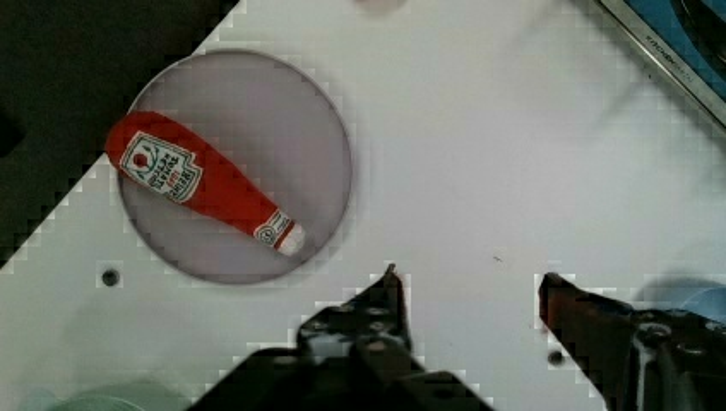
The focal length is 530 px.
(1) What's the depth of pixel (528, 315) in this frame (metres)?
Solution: 0.577 metres
